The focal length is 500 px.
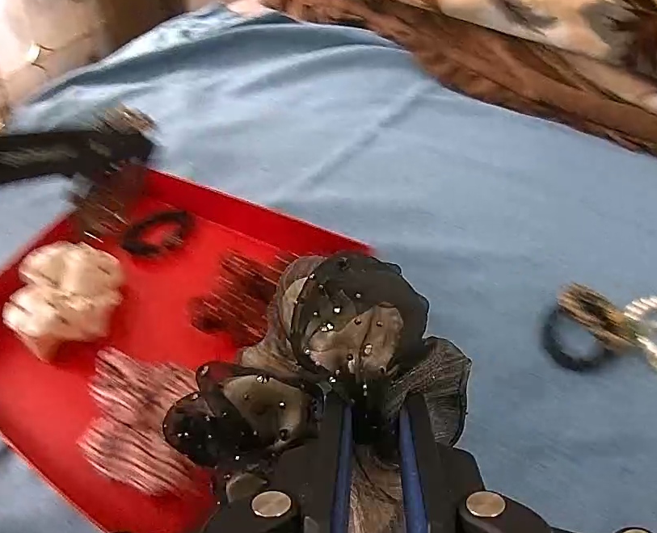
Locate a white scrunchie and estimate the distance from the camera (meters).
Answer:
(66, 298), 0.304 meters

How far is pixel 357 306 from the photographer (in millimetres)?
133

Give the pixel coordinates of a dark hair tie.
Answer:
(575, 342)

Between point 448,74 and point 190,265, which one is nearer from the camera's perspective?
point 190,265

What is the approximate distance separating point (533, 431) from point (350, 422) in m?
0.195

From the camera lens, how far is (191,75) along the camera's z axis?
1.993 ft

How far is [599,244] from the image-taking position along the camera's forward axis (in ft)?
1.185

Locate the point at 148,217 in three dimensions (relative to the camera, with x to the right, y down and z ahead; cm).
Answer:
(-14.9, -4.0, 38.8)

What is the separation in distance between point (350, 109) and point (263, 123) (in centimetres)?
9.5

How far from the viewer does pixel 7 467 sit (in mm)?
242

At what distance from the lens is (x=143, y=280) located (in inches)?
13.67

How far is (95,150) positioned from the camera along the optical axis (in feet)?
0.576

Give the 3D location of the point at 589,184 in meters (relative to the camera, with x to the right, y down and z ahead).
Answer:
(0.246, -0.080, 0.420)

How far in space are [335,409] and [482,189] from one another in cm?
34.8

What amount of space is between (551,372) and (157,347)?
25.1cm

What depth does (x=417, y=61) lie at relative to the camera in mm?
568

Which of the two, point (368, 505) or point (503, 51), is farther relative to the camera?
point (503, 51)

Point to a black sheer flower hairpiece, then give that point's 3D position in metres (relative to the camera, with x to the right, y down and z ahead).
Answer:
[345,334], at (0.004, 0.018, 0.126)

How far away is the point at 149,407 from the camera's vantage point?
241 millimetres

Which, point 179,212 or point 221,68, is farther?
point 221,68
